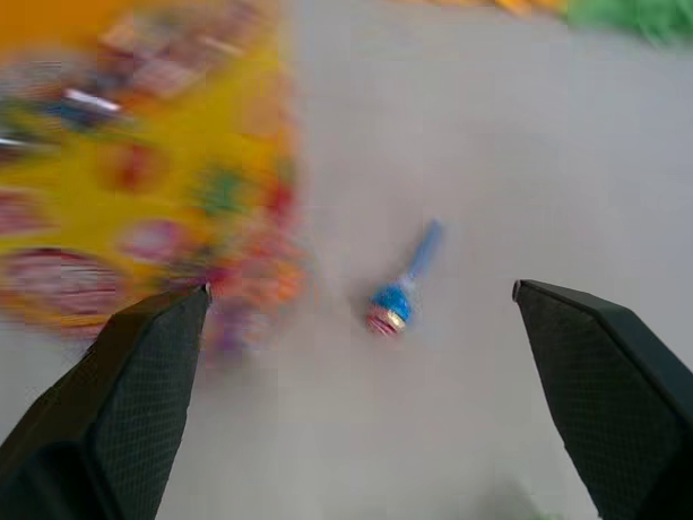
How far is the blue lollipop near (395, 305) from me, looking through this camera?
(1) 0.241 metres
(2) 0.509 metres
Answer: (1) 0.241 metres
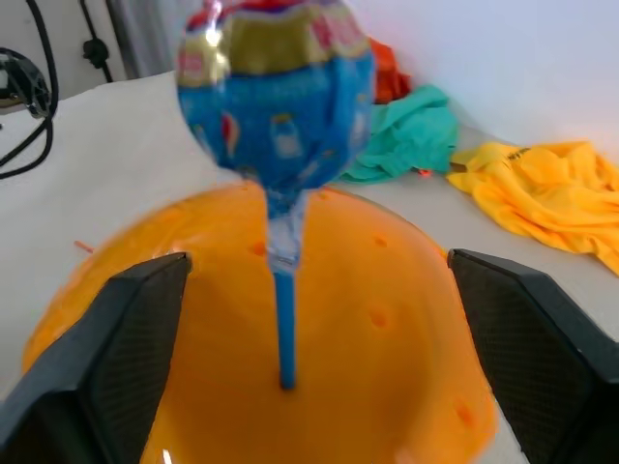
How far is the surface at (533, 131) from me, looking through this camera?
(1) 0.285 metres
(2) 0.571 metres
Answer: (2) 0.571 metres
